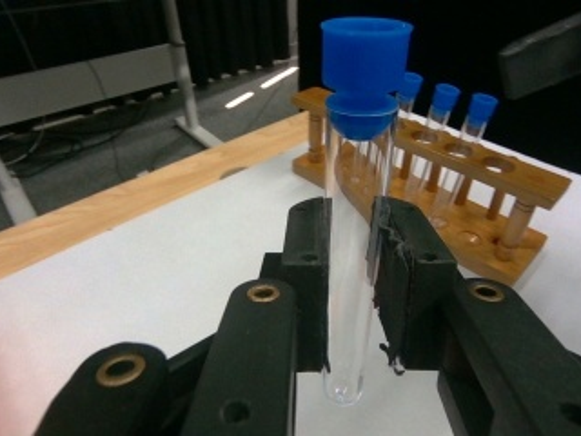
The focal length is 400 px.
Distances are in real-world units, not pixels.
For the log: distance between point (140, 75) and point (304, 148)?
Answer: 1.434 metres.
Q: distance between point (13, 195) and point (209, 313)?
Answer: 1.513 metres.
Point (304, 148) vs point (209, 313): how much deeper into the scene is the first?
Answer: 0.184 metres.
